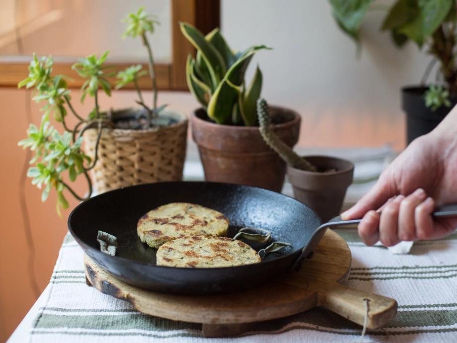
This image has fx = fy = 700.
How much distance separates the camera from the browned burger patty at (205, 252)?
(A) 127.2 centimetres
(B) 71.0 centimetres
(B) 71.0 centimetres
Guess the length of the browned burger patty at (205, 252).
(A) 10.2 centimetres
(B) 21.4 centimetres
(A) 10.2 centimetres
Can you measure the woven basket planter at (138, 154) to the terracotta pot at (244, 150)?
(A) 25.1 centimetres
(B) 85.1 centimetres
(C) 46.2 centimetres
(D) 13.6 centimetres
(D) 13.6 centimetres
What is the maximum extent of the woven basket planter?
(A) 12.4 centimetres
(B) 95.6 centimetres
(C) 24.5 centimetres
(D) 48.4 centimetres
(A) 12.4 centimetres
